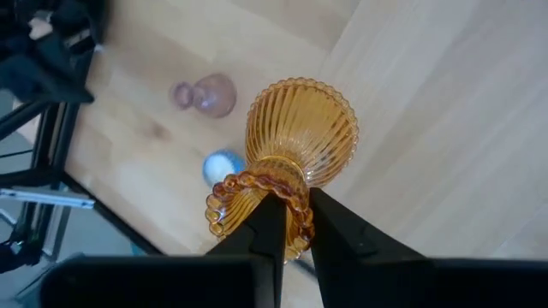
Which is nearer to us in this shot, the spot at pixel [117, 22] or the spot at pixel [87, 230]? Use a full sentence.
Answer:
Comparing the spot at pixel [117, 22] and the spot at pixel [87, 230], the smaller distance from the camera belongs to the spot at pixel [117, 22].
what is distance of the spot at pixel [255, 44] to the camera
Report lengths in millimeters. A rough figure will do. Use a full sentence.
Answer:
The spot at pixel [255, 44] is at a depth of 412 millimetres.
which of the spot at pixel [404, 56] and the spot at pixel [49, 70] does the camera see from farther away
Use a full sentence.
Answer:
When the spot at pixel [404, 56] and the spot at pixel [49, 70] are compared by camera distance, the farther is the spot at pixel [49, 70].
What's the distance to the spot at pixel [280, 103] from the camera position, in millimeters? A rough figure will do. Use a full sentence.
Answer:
Relative to the camera, the spot at pixel [280, 103] sits at a depth of 141 millimetres.
